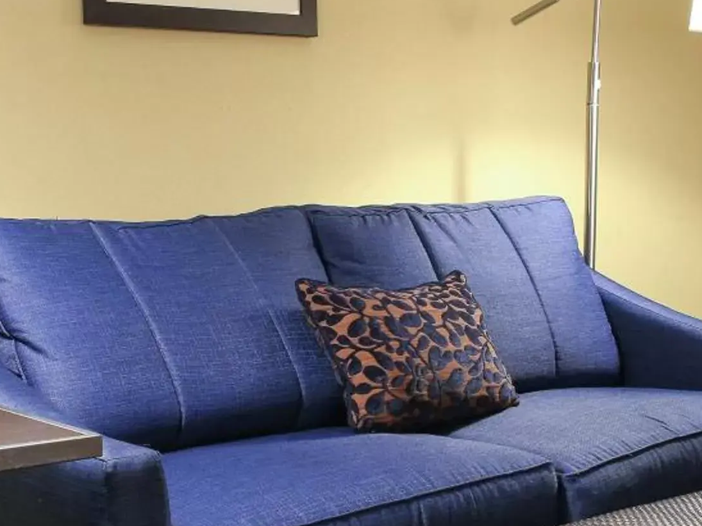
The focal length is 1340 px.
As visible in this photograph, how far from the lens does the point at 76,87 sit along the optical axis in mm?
2756

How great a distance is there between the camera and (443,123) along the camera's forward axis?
344cm

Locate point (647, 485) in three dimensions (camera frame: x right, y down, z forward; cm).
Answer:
(52, 39, 236)

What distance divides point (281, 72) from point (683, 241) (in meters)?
1.57

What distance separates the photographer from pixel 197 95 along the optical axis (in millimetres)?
2959

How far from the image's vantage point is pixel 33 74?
2.69 m

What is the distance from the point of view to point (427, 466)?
210 cm

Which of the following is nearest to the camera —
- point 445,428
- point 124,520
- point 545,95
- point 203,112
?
point 124,520

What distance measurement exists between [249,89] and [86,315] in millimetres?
934

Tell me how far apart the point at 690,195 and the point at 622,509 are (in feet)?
6.79

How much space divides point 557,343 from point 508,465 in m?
0.85

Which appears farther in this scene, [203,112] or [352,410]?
[203,112]

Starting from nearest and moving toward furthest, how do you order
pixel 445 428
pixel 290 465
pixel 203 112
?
pixel 290 465 < pixel 445 428 < pixel 203 112

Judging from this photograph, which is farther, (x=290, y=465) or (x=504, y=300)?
(x=504, y=300)

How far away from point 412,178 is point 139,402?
132cm

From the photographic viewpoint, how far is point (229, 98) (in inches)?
119

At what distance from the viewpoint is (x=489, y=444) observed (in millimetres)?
2281

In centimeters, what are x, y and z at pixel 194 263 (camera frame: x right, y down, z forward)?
(-29, 0, 252)

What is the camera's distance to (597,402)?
106 inches

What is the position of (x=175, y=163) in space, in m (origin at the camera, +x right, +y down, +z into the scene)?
(-0.38, -0.21, 2.92)

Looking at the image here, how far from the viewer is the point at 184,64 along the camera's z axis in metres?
2.94

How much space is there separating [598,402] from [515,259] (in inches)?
18.3

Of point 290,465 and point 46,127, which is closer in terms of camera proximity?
point 290,465
